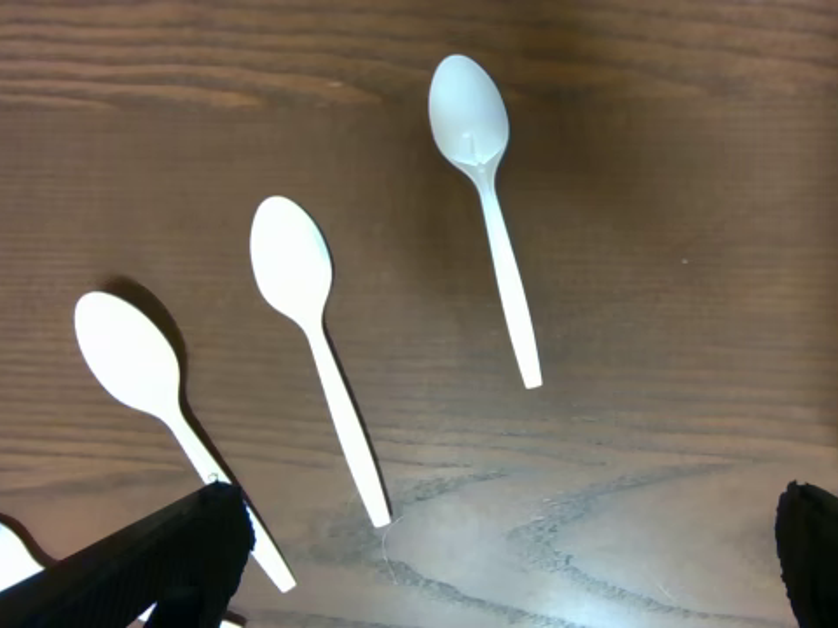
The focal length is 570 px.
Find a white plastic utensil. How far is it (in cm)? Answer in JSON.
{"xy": [463, 102], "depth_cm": 27.8}
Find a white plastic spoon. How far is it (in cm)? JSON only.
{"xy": [126, 349], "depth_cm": 26.9}
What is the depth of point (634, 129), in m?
0.279
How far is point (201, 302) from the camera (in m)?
0.278
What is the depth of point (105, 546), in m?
0.069
